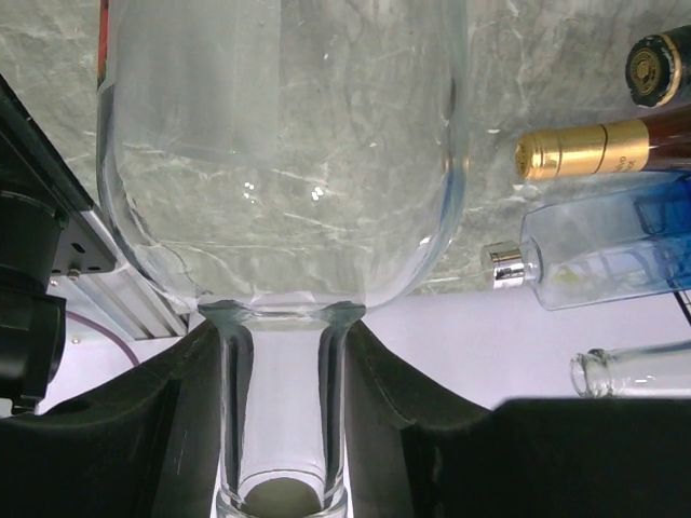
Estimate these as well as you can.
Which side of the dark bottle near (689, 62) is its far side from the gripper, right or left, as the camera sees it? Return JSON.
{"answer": "right"}
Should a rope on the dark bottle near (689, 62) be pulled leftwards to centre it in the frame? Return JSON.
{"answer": "yes"}
